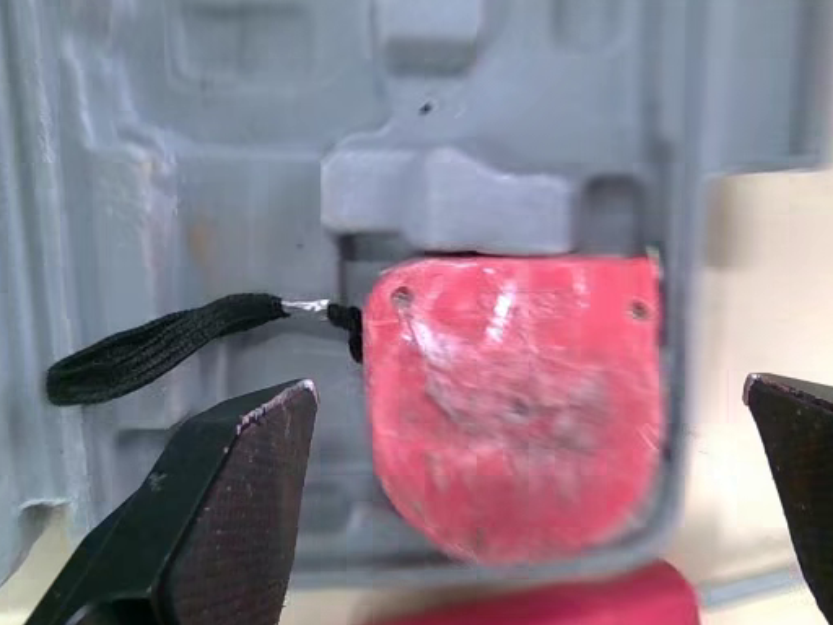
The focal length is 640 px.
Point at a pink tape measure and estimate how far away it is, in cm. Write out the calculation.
Position in the image: (519, 396)
Edge pixels: (508, 257), (520, 561)
Apparent size = √((520 - 508)² + (561 - 257)²) = 304 px
Physical size ≈ 5.3 cm
Depth = focal length × physical size / apparent size = 640 × 5.3 / 304 = 11.2 cm
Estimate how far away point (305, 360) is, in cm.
13.0
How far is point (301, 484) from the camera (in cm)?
9.7
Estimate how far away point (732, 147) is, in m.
0.119
